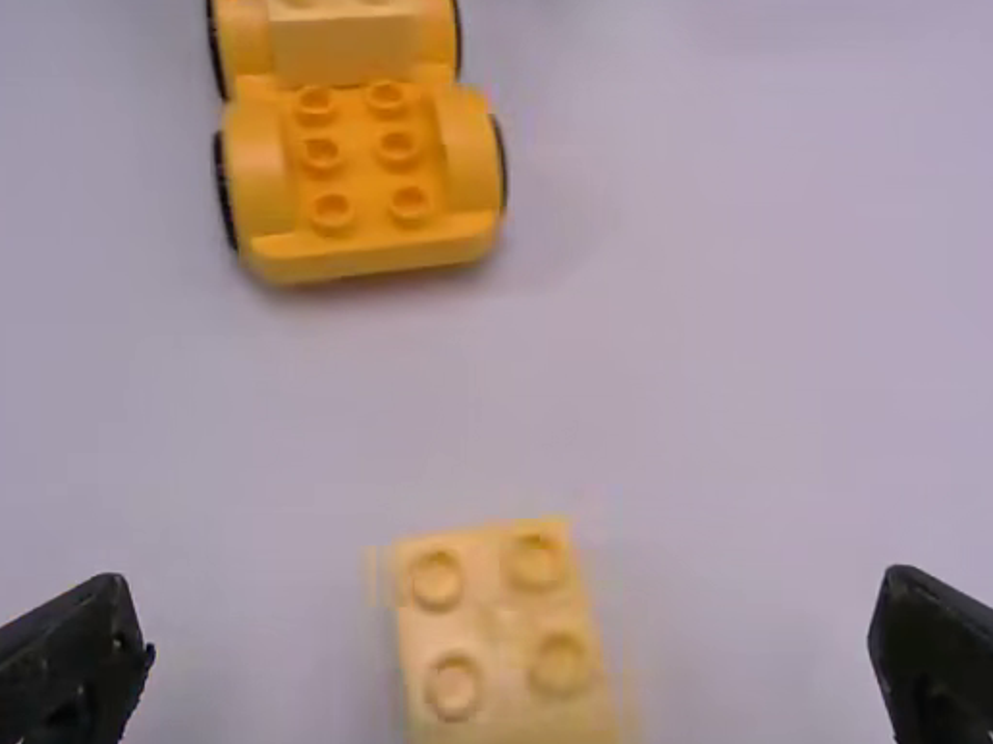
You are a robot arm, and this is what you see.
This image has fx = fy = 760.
Compute the x-y correction (gripper frame, no approach) needed to point the gripper at the studded yellow block at pixel (509, 704). No need to be exact. right by 0 centimeters and down by 3 centimeters
What distance separates the studded yellow block at pixel (509, 704) from the camera? No need to be exact. 11 centimeters
